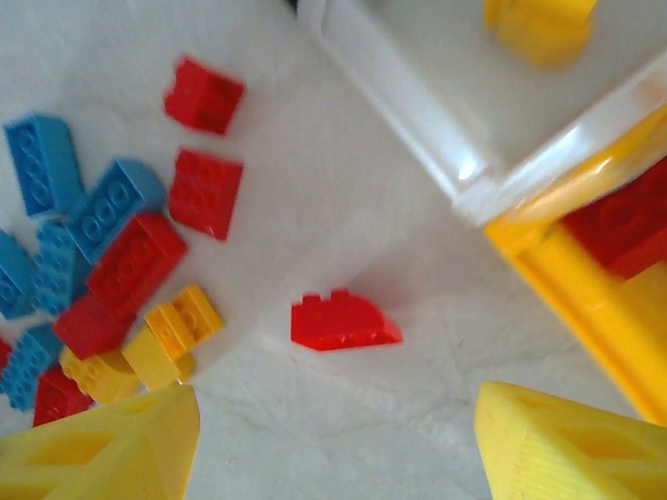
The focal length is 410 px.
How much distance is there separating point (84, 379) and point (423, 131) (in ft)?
0.88

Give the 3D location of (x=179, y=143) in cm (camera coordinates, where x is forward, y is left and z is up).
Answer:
(24.6, 9.0, 6.5)

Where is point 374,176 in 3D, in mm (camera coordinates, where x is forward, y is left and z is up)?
(207, -23, 38)

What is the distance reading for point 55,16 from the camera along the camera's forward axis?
265 millimetres

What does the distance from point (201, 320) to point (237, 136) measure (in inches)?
4.29

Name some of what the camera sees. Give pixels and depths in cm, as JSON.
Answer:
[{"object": "white bin", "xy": [396, 99], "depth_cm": 16.3}, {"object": "yellow brick", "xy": [537, 25], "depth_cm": 15.4}, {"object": "yellow-orange bin", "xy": [584, 302], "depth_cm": 14.7}]

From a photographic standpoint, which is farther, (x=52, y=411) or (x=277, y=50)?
(x=52, y=411)

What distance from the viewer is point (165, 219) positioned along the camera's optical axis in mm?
253

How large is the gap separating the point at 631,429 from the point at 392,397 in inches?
6.39

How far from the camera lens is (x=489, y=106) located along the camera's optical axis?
0.18 metres

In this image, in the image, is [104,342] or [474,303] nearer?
[474,303]

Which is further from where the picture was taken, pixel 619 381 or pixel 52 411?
pixel 52 411

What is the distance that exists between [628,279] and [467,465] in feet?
0.41

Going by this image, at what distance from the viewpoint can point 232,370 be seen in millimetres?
256

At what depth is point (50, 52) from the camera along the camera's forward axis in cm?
27.2

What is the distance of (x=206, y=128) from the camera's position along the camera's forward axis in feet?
0.71

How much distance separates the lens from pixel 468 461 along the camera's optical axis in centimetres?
21.1

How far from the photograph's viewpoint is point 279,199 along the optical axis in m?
0.23
